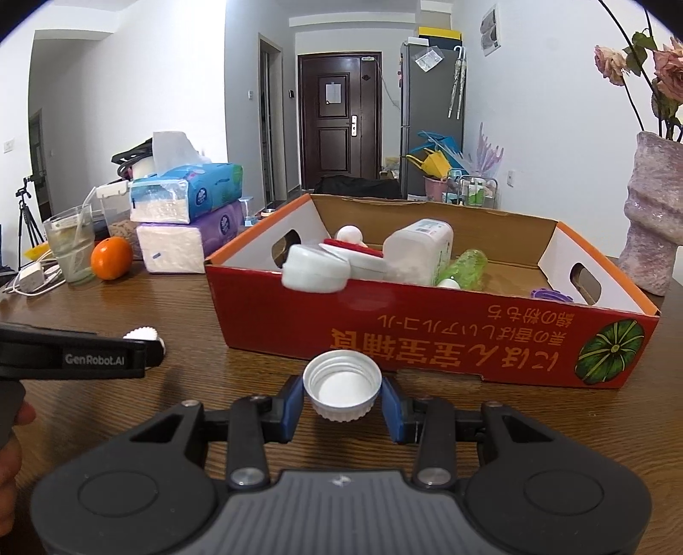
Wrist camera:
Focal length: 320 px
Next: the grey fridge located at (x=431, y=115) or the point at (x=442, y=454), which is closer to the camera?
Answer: the point at (x=442, y=454)
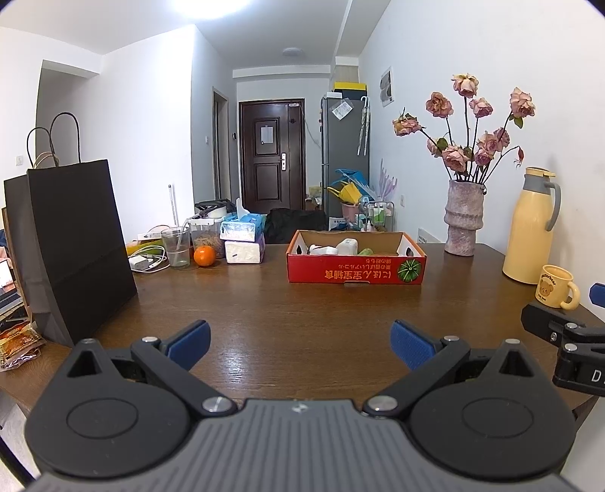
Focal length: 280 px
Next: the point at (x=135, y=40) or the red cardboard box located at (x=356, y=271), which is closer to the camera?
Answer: the red cardboard box located at (x=356, y=271)
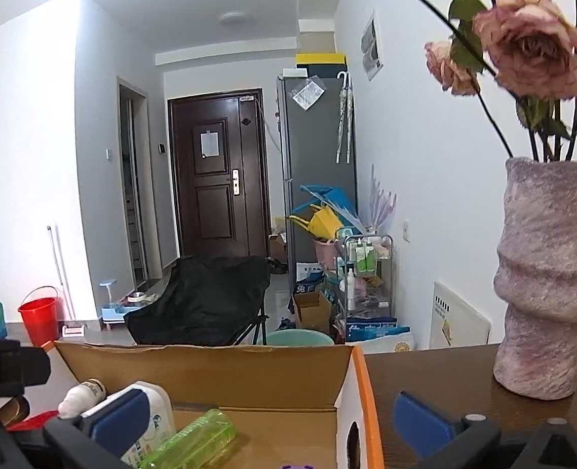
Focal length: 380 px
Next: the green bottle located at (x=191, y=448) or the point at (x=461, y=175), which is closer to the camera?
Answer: the green bottle located at (x=191, y=448)
